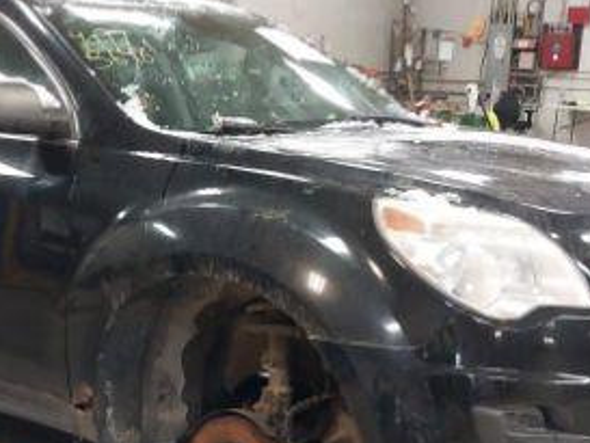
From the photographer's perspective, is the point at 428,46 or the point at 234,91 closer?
the point at 234,91

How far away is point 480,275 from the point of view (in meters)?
2.11

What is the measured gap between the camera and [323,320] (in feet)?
7.08

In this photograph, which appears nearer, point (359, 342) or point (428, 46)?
point (359, 342)

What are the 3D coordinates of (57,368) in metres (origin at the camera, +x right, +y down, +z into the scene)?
(-0.63, 0.39, 2.67)

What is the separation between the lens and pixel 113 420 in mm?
2573

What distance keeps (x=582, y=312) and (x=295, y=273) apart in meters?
0.57

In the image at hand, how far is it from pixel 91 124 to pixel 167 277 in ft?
1.64

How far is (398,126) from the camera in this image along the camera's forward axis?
3167 mm

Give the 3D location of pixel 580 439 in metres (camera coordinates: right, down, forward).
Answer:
(0.56, 0.43, 2.08)

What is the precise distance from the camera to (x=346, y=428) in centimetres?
249

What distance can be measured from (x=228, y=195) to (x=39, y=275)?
62cm

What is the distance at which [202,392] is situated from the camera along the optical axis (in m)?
2.65

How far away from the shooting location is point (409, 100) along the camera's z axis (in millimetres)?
15448

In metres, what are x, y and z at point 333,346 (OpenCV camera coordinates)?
(0.08, 0.26, 2.15)

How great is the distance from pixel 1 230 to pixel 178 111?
574mm

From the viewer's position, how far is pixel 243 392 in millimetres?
2720

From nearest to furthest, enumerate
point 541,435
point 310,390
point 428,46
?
1. point 541,435
2. point 310,390
3. point 428,46

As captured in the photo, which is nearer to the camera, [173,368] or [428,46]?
[173,368]

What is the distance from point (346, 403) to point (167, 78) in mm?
1122

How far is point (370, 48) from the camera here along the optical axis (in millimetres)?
16339

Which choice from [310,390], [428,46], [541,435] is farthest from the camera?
[428,46]

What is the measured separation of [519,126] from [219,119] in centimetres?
1153
